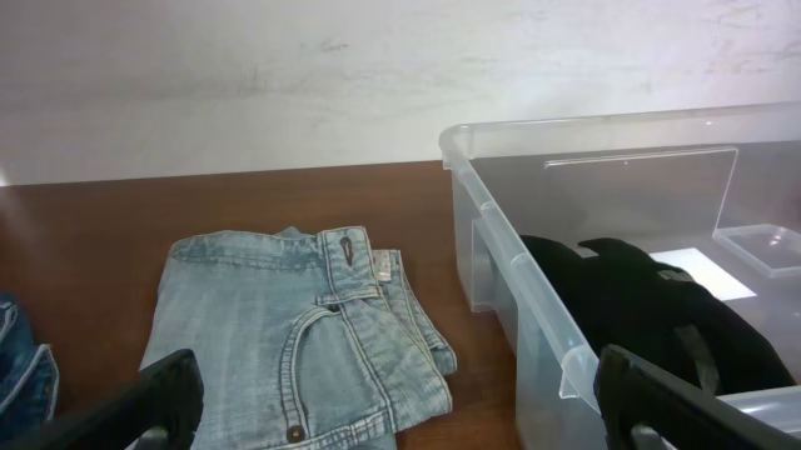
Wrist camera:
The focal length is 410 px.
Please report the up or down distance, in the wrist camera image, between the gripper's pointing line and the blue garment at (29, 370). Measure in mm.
121 millimeters down in the wrist view.
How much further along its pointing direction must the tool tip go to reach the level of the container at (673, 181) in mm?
Roughly 296 millimeters ahead of the tips.
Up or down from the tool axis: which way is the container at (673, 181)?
To aim directly at the container at (673, 181), the end effector must shift, in its own frame, down.
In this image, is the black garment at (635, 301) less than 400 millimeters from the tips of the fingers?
Yes
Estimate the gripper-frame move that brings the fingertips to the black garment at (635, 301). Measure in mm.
Move the gripper 148 millimeters right, 83 millimeters down and 137 millimeters forward.
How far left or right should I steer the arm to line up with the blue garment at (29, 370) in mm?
That's 233 millimeters left.
